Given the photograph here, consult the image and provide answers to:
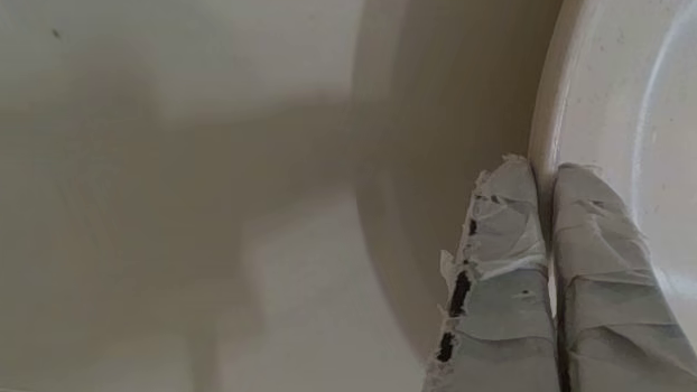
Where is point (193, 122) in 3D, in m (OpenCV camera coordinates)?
(-0.026, -0.013, 0.134)

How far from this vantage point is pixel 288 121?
138 millimetres

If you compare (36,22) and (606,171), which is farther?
(606,171)

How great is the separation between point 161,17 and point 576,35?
73 mm

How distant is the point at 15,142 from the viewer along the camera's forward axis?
12.8 cm

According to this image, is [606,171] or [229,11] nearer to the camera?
[229,11]

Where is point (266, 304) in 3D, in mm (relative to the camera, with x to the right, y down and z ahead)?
(-15, 21, 147)

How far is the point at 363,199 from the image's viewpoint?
147 millimetres

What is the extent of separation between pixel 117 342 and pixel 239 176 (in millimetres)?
38

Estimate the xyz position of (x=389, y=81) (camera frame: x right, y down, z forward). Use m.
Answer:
(0.008, -0.022, 0.141)

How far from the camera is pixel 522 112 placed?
15.1cm

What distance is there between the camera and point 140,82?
13.0 cm

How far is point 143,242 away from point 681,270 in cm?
12.9

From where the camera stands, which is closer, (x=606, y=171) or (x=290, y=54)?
(x=290, y=54)

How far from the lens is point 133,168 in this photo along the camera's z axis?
0.134 m

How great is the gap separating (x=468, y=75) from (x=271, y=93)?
0.128 feet

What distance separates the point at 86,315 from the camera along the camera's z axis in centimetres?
13.8

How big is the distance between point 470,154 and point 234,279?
53 millimetres

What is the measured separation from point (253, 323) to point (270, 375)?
1.3 centimetres

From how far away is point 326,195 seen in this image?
5.69 inches

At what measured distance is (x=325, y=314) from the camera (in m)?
0.151
